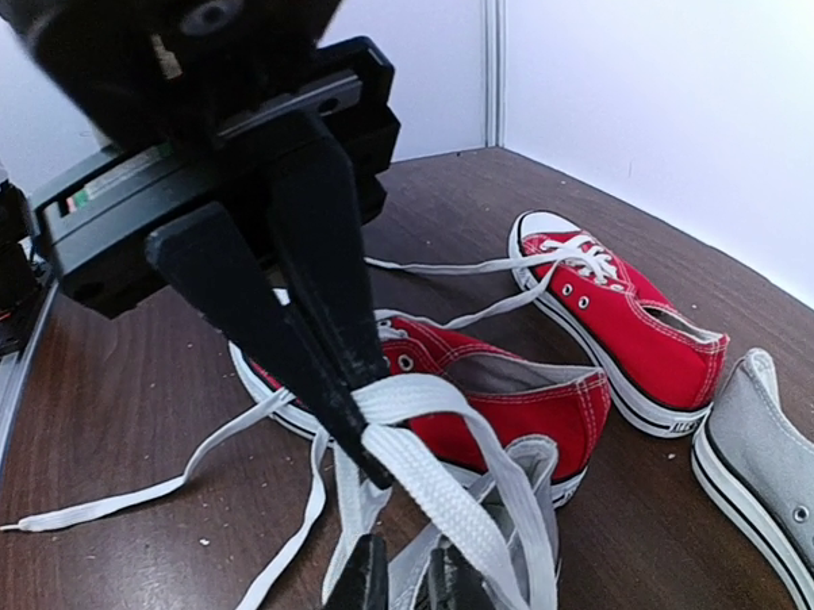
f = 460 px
Viewing this image upside down (turned, not mirrored), which side of the red sneaker near (528, 398) is the grey shoe near (756, 465) on, right or left? Answer: Left
Does nudging the red sneaker near (528, 398) toward the left edge of the picture mean closing in on the grey shoe near (756, 465) sideways? Answer: No
